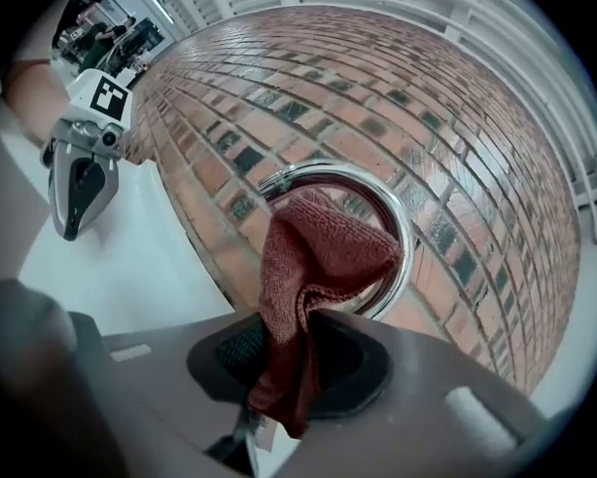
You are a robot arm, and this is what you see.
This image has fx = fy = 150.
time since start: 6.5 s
Pixel (193, 258) or pixel (333, 284): which one is nearer the camera? pixel (333, 284)
Which is closest to the camera between pixel (361, 227) and pixel (168, 254)? pixel (361, 227)
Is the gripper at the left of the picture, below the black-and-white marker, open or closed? It looks closed, with its fingers meeting at the tip.
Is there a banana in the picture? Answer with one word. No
Distance of the cloth at (313, 266) from camera < 220 mm? yes
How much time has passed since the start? 6.5 seconds
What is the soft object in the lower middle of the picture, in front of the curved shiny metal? A reddish-brown cloth
